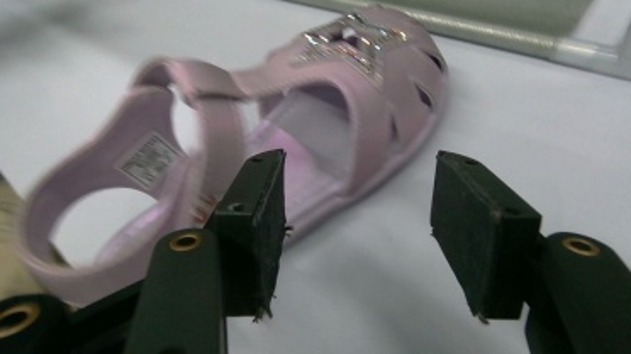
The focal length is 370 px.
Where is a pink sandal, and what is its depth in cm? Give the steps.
Location: (360, 117)
Edge pixels: (22, 212), (445, 82)
Size in pixels = √((445 − 22)² + (212 − 82)²) = 443 px
Actual size ≈ 16.0 cm
Depth = focal length × actual size ÷ size in pixels = 370 × 16.0 ÷ 443 = 13.4 cm
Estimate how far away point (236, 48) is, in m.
0.25
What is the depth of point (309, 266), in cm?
14.1
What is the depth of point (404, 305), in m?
0.12
